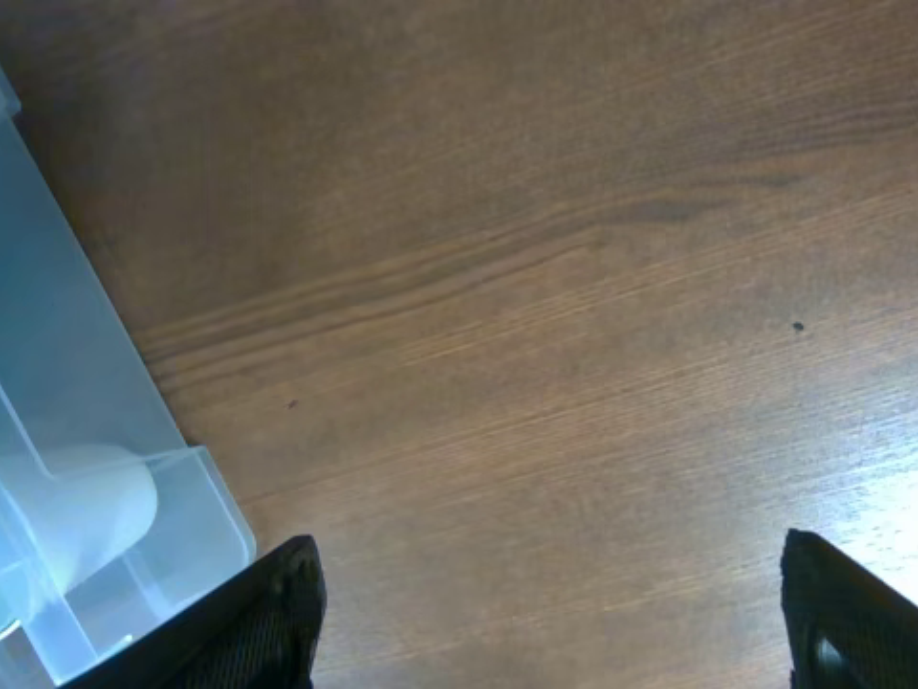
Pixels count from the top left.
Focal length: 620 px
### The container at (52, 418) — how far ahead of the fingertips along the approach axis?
0.22 m

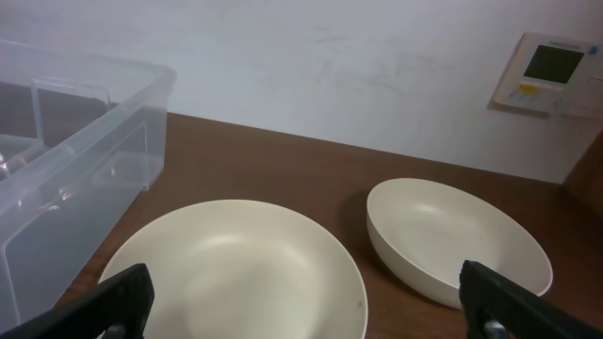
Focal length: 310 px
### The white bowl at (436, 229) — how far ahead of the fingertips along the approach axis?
0.28 m

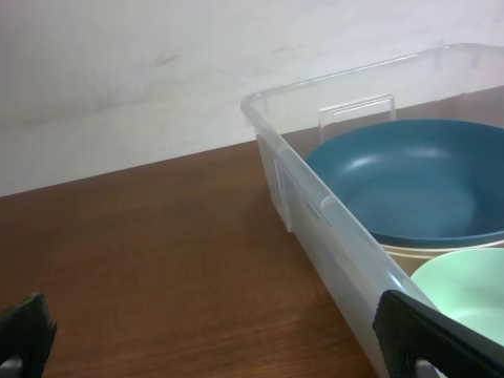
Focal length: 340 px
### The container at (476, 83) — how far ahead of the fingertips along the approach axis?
0.33 m

